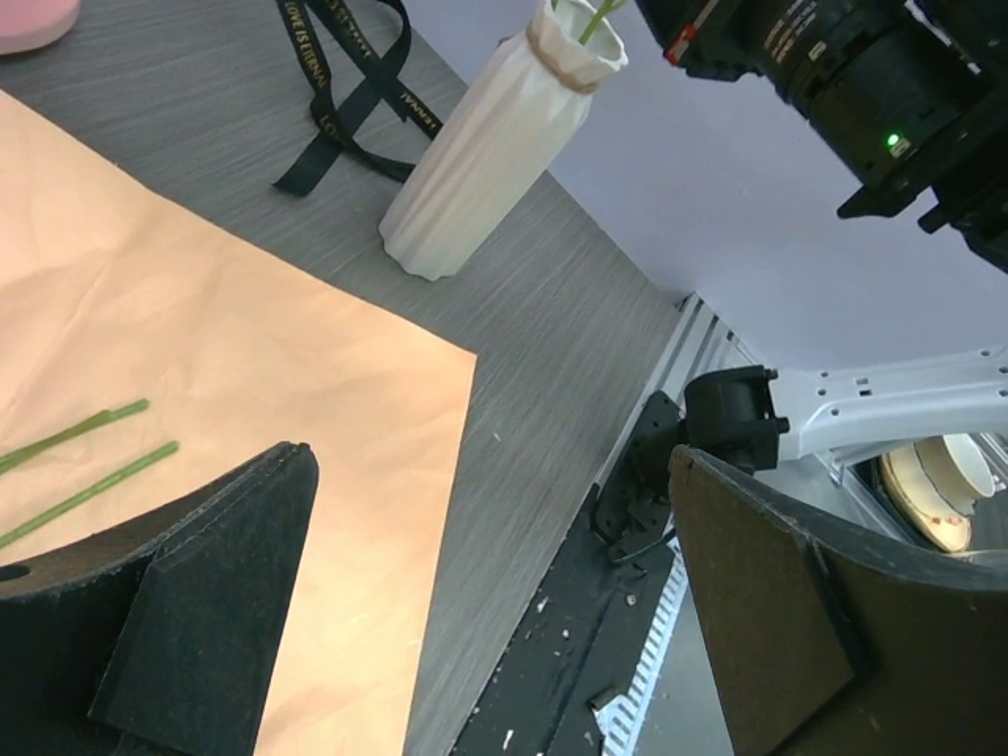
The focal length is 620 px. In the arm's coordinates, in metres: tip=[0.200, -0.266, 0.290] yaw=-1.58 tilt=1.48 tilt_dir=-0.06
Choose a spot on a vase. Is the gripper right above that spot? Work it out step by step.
Vase: pixel (526, 103)
Going straight down, the gripper lands at: (235, 645)
Error right in the image ≈ 0.069 m
Error up in the image ≈ 0.308 m
Image right, in the arm's axes = (cos(yaw), sin(yaw)) = (cos(-1.58), sin(-1.58)) = (-0.009, -1.000)
Image up, in the arm's axes = (-sin(yaw), cos(yaw)) = (1.000, -0.009)
Move = error right × image right + error up × image up = 0.069 × (-0.009, -1.000) + 0.308 × (1.000, -0.009) = (0.307, -0.072) m
New position = tip + move = (0.200, -0.266) + (0.307, -0.072) = (0.507, -0.338) m
Length of the move = √(0.307² + (-0.072)²) = 0.315 m
Lined up (within 0.02 m)? 0.315 ≥ 0.02, so no
